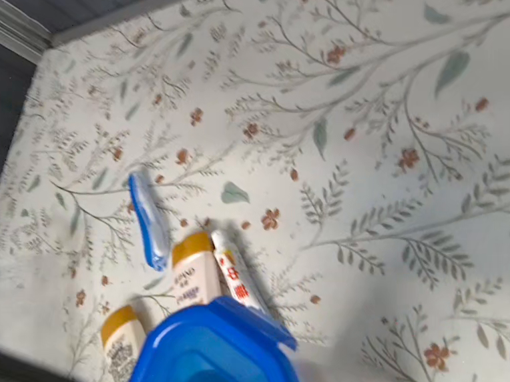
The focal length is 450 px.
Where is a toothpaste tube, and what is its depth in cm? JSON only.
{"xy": [155, 238], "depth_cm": 40.8}
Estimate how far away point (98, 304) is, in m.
0.450
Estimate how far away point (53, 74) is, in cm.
68.8
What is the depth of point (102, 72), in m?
0.595
